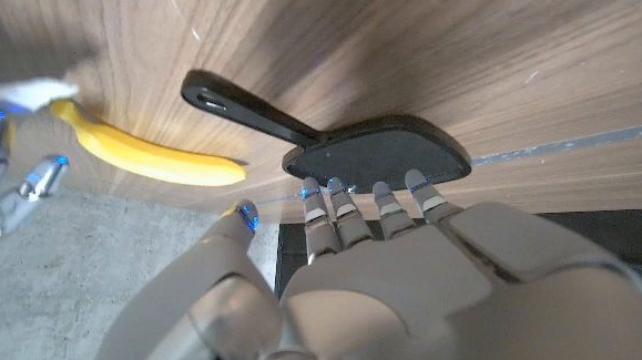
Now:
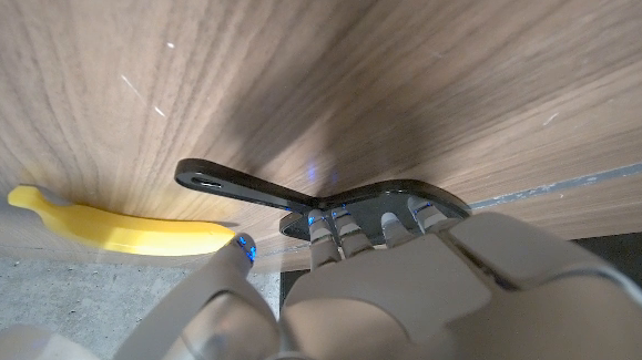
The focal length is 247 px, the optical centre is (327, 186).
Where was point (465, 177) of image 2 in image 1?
[456, 131]
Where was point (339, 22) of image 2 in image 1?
out of view
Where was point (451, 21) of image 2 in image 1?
out of view
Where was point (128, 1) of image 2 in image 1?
out of view
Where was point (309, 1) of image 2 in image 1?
out of view
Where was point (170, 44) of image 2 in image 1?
out of view
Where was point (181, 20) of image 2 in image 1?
out of view
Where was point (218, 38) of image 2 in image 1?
out of view
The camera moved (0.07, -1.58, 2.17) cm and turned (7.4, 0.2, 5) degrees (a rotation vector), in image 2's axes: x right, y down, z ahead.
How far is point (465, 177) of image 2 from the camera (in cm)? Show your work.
In image 1: (456, 131)
Lens distortion: small
Corrected for the turn = (456, 131) rotated by (-7.4, -0.2, -5) degrees = (448, 153)
Disparity in y = 153 − 177 = -24 px
Pixels from centre = 153 − 186 = -33 px
Depth = (focal length × move down − pixels from centre × move ahead) ÷ disparity = (247 × (-1.58) − (-33) × 2.17) ÷ (-24) = (-390.26 − (-71.61)) ÷ (-24) = -318.65 ÷ (-24) = 13.3 cm
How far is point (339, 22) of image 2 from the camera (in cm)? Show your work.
In image 1: out of view, so can't triangulate
Depth by eye ≈ 6.5 cm
